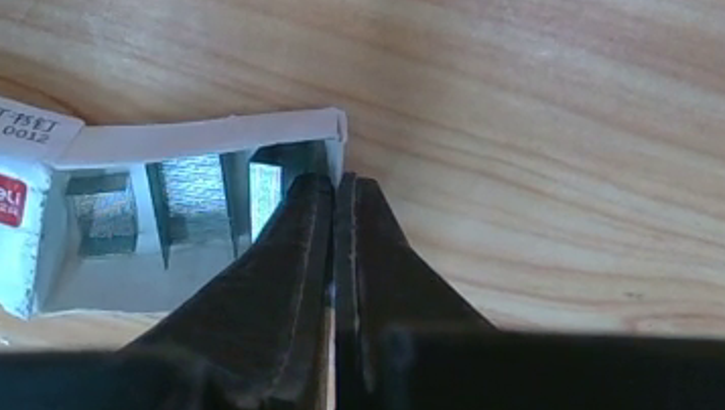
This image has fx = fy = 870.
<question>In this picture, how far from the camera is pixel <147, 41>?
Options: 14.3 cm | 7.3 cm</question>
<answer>14.3 cm</answer>
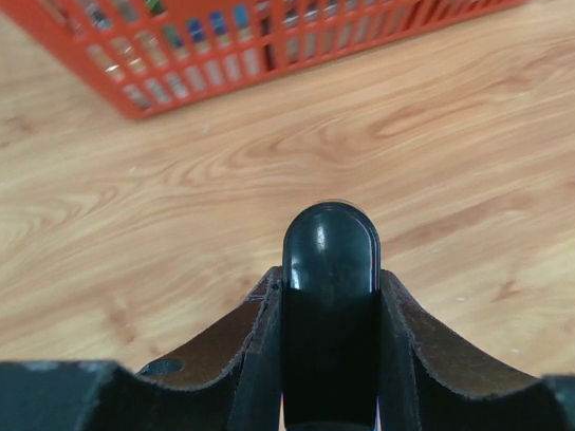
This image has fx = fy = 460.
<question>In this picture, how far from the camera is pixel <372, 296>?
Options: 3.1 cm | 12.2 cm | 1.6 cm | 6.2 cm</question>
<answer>12.2 cm</answer>
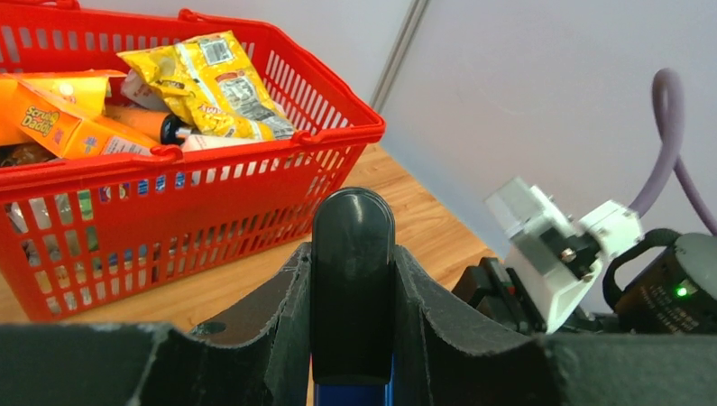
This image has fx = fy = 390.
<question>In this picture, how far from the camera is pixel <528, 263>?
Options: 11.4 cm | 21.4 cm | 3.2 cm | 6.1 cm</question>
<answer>21.4 cm</answer>
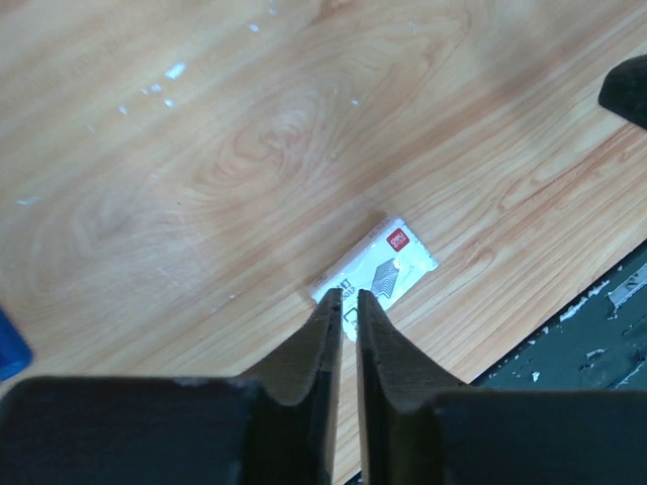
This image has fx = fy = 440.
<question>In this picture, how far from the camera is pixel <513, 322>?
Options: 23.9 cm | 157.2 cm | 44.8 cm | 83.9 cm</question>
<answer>23.9 cm</answer>
